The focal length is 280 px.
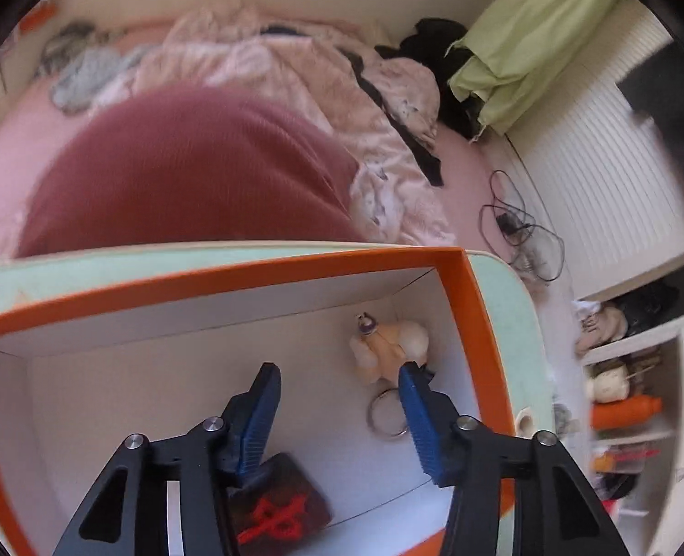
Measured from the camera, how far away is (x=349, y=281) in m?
0.110

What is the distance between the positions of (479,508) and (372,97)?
70.5 cm

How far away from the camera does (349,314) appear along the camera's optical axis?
151mm

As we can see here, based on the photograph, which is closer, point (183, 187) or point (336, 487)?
point (336, 487)

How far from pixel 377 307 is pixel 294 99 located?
407mm

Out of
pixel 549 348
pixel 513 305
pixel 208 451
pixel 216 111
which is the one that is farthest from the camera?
pixel 549 348

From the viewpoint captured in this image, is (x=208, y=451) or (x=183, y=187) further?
(x=183, y=187)

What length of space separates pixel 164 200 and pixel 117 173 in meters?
0.044

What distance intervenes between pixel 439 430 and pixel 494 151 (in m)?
0.977

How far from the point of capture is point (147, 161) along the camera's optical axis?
5.22 inches

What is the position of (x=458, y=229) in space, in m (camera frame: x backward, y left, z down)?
(-0.603, -0.266, -0.114)

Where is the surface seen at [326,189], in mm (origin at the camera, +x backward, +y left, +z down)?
(-196, 11, -64)

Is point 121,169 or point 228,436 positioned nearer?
point 228,436

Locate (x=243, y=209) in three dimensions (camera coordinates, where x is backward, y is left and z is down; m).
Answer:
(-0.154, 0.057, -0.040)

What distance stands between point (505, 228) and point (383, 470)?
2.444ft

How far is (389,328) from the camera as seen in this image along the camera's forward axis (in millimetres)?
129

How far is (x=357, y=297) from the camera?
14.0 cm

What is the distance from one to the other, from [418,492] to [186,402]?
136 millimetres

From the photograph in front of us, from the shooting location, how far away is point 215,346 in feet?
0.403

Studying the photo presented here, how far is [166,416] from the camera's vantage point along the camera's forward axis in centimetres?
10.2

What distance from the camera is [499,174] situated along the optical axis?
0.765m

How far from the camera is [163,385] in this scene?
10.7 cm

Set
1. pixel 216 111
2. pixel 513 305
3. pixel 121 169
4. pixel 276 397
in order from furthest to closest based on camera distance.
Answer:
pixel 513 305 > pixel 216 111 > pixel 121 169 > pixel 276 397
